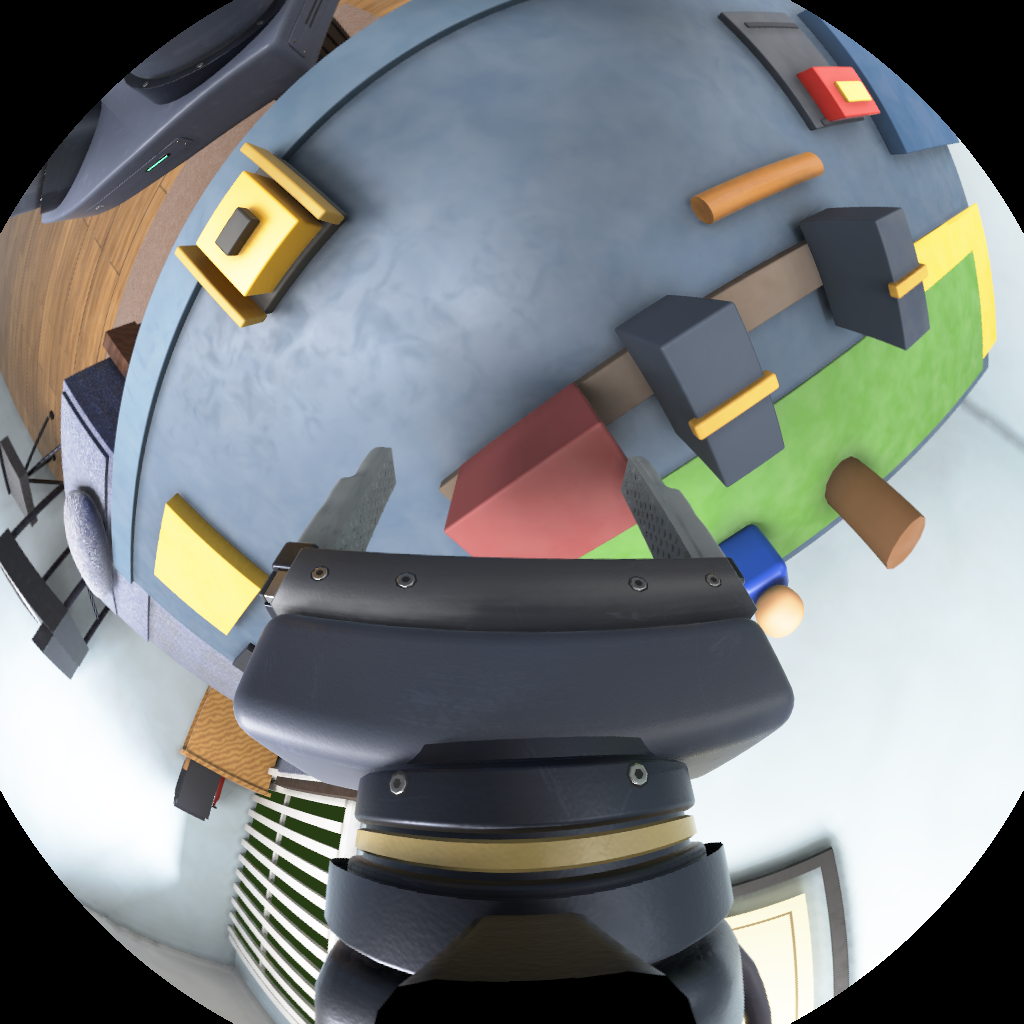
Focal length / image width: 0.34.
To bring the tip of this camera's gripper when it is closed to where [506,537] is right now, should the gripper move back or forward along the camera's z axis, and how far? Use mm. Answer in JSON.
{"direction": "forward", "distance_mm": 45}

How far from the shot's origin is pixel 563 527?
204 millimetres

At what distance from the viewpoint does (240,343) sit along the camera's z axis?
0.708 feet

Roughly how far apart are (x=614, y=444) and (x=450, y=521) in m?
0.10

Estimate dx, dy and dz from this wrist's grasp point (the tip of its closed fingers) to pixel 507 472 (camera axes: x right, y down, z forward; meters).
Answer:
(-0.002, -0.002, 0.038)

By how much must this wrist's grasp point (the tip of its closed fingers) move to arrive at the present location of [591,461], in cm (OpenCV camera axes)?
(4.2, -0.6, 1.6)

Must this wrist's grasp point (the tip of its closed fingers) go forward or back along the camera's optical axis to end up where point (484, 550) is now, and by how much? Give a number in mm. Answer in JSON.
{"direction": "forward", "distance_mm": 51}

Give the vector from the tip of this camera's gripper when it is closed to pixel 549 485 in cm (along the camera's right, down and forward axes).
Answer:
(2.1, 0.6, 2.5)

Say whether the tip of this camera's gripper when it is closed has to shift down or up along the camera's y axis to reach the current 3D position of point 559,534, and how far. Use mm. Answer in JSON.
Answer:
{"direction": "down", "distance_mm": 34}

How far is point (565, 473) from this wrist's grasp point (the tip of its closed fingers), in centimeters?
3.5

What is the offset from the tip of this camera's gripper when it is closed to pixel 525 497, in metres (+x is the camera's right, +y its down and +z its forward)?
(0.008, 0.013, 0.029)

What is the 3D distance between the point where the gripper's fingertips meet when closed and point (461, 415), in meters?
0.12

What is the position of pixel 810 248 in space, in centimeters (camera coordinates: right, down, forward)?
(24.0, -21.2, 15.0)

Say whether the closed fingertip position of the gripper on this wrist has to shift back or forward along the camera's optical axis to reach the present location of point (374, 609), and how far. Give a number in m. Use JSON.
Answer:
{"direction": "back", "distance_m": 0.099}

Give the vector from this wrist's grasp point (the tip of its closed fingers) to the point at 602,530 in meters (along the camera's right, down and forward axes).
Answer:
(0.055, 0.031, 0.043)

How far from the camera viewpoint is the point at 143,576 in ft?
1.33

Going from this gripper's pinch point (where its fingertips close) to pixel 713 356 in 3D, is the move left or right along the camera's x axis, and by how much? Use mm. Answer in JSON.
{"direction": "right", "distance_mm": 101}

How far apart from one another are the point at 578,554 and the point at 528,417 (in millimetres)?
102

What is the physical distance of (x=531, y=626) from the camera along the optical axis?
6.4 centimetres

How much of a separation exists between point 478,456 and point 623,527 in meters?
0.12
